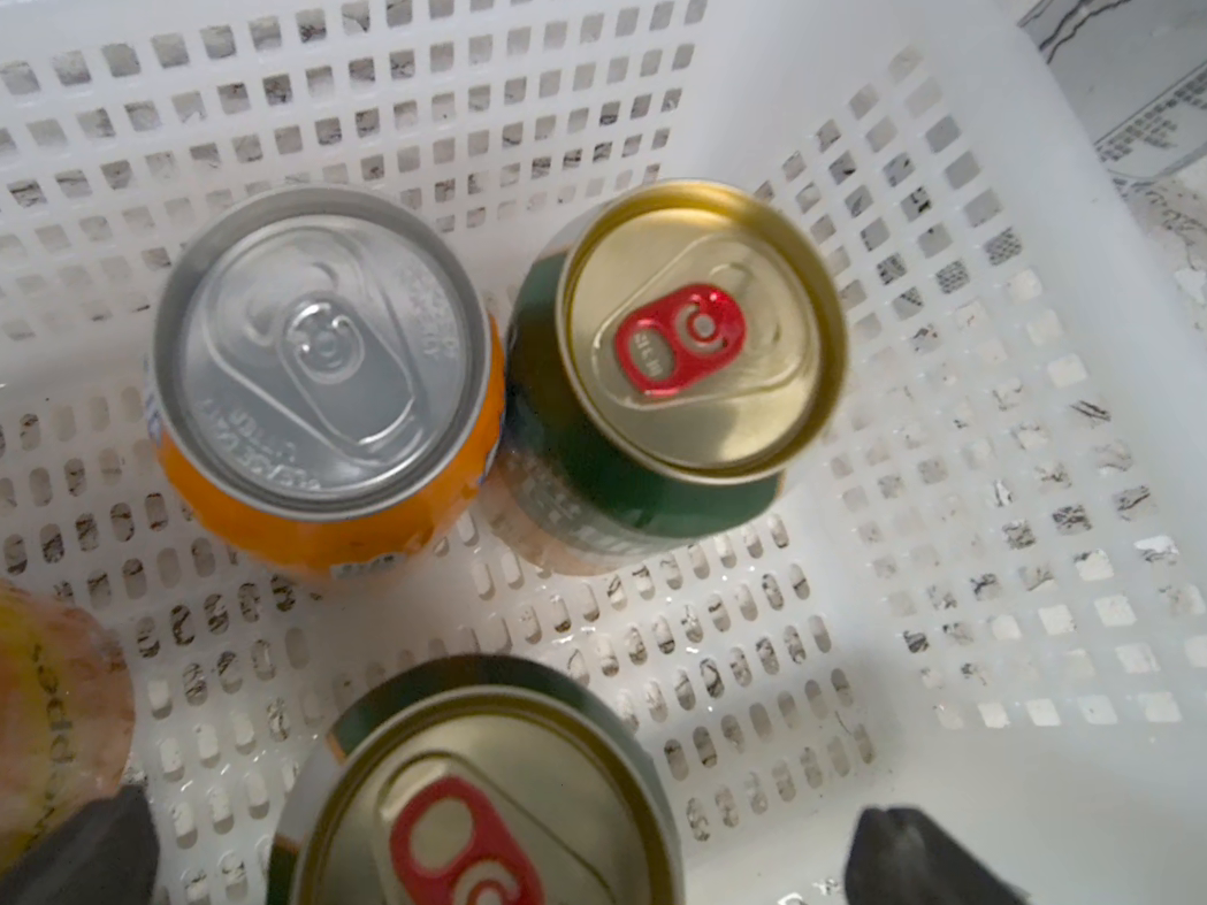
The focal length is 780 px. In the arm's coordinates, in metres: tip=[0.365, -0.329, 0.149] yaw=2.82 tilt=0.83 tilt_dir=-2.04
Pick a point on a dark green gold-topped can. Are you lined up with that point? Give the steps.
Dark green gold-topped can: at (479, 880)
Spot straight below the gripper: (481, 821)
Offset right in the picture ~ 0.000 m
Offset up in the picture ~ -0.006 m
Picture right, in the arm's axes = (cos(yaw), sin(yaw)) = (cos(2.82), sin(2.82)) = (-0.949, 0.316)
Picture up, in the arm's axes = (-sin(yaw), cos(yaw)) = (-0.316, -0.949)
Move = offset right * picture right + offset up * picture up = 0.000 * (-0.949, 0.316) + (-0.006) * (-0.316, -0.949) = (0.002, 0.006) m
Goal = tip + move = (0.365, -0.329) + (0.002, 0.006) = (0.367, -0.323) m
Length of the move = sqrt(0.002**2 + 0.006**2) = 0.006 m
Lined up (within 0.02 m)? 0.006 < 0.02, so yes
